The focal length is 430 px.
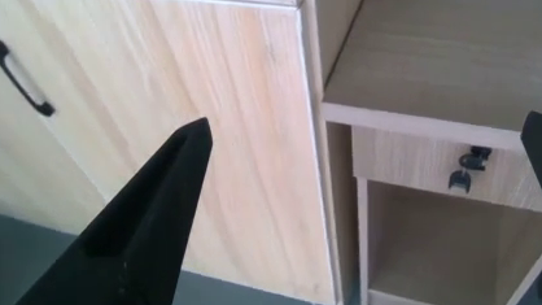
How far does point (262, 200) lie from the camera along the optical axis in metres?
0.658

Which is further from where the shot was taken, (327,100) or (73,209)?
(73,209)

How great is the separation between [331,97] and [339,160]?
0.479 ft

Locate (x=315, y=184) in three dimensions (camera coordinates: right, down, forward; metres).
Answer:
(0.063, 0.044, 0.579)

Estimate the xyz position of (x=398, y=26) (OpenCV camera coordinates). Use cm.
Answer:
(16.0, -15.7, 51.4)

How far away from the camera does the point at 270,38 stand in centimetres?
41.3

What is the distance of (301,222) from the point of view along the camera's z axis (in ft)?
2.208

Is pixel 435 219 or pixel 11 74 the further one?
pixel 435 219

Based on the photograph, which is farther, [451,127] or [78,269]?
[451,127]

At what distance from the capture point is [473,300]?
827 mm

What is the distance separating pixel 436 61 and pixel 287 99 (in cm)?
17.5

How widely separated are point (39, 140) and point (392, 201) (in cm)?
72.2

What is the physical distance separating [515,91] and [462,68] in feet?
0.206

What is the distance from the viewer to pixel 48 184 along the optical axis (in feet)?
3.025

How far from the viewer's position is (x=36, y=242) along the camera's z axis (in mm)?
1288

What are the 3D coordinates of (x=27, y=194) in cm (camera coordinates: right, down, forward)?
(-53.2, 9.1, 101.7)

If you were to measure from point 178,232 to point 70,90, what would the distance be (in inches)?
21.82

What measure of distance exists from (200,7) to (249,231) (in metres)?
0.444

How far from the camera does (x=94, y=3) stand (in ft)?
1.512

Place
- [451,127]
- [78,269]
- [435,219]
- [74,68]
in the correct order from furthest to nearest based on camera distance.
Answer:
[435,219] > [74,68] > [451,127] > [78,269]

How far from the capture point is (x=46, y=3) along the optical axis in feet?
1.598

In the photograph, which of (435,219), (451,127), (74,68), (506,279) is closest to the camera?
(451,127)

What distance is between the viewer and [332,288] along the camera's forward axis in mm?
840
